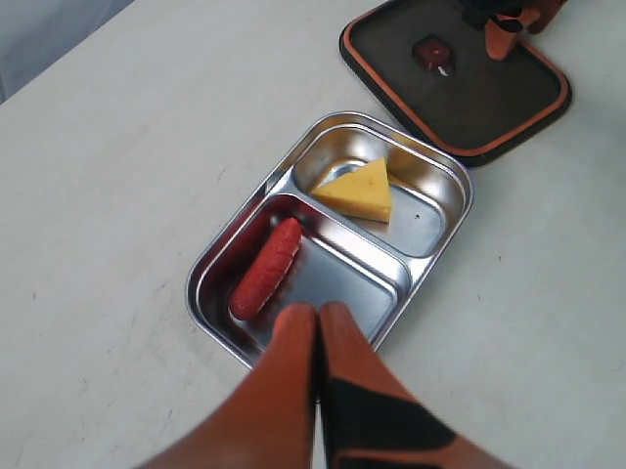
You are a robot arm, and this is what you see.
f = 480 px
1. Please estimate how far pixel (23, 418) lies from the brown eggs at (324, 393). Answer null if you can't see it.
null
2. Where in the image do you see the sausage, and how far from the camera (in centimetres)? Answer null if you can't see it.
(266, 269), 39.8 centimetres
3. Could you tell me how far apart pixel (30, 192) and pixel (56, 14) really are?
26.0 centimetres.
